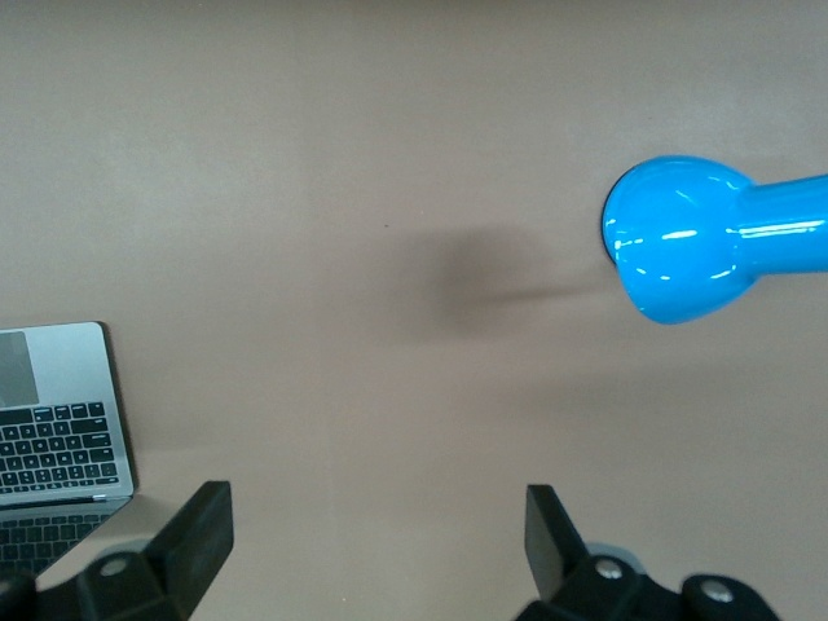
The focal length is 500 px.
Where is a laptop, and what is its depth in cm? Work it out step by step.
Pixel: (65, 456)
Opposite edges: (67, 324), (67, 551)
Size in pixels = 551 − 324 = 227 px
True size ≈ 23.6 cm
Distance = focal length × true size / size in pixels = 500 × 23.6 / 227 = 52.0 cm
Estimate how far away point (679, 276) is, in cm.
32.5
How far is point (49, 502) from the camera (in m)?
0.585
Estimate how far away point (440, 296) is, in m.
0.567
